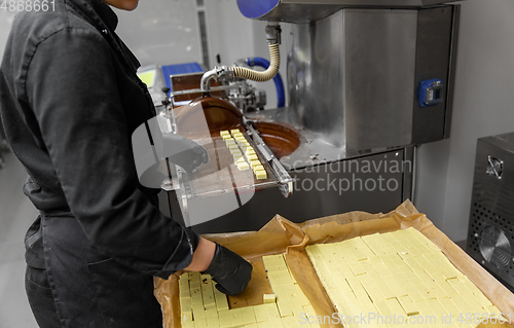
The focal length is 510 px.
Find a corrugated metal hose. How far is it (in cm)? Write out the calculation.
Pixel: (264, 73)
Endpoints: (235, 76), (280, 58)
Span in pixels = sqrt((280 - 235)^2 + (76 - 58)^2) = 48 px
Actual span ≈ 14.9 cm
Depth = focal length * actual span / span in pixels = 510 * 14.9 / 48 = 158.3 cm
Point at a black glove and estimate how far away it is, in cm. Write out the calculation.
Pixel: (229, 270)
Endpoints: (216, 244), (242, 291)
Span in pixels = sqrt((242 - 216)^2 + (291 - 244)^2) = 54 px
Actual span ≈ 11.4 cm
Depth = focal length * actual span / span in pixels = 510 * 11.4 / 54 = 107.7 cm
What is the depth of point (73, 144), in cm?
89.7
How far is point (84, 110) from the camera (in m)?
0.896
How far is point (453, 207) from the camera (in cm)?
188.6
